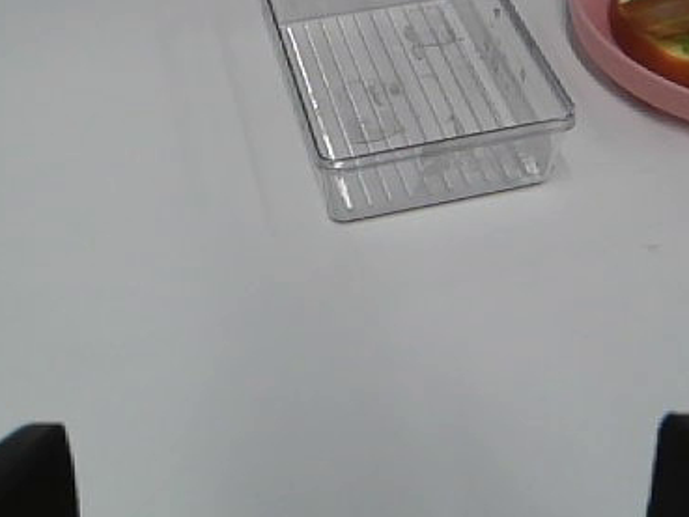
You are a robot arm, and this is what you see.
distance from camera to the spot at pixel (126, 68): 55.5 centimetres.
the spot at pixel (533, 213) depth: 47.7 centimetres.
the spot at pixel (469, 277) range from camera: 45.1 centimetres.
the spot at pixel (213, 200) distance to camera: 48.5 centimetres.
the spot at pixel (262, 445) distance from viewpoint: 39.5 centimetres.
